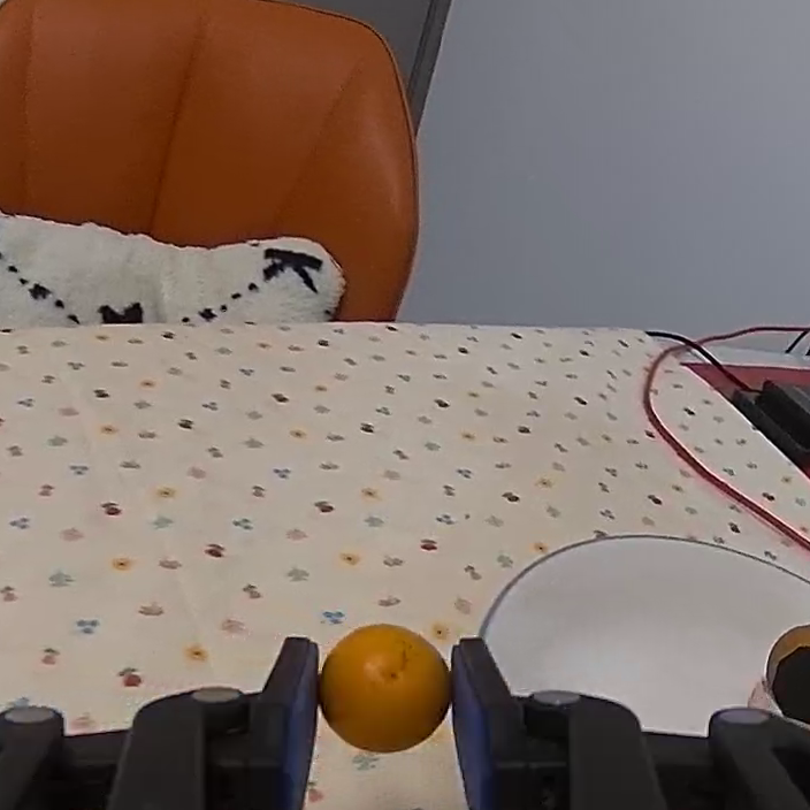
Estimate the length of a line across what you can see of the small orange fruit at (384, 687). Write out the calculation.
Real size: about 2.2 cm
Endpoints: (355, 745), (413, 631)
Apparent size = sqrt((413 - 355)^2 + (745 - 631)^2) = 128 px
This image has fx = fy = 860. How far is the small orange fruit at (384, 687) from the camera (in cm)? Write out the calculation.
Depth = focal length * real size / apparent size = 860 * 2.2 / 128 = 14.8 cm
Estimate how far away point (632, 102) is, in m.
1.22
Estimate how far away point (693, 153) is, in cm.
113.1
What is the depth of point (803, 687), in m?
0.17
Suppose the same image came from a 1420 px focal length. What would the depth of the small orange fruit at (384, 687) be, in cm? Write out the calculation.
Depth = focal length * real size / apparent size = 1420 * 2.2 / 128 = 24.4 cm
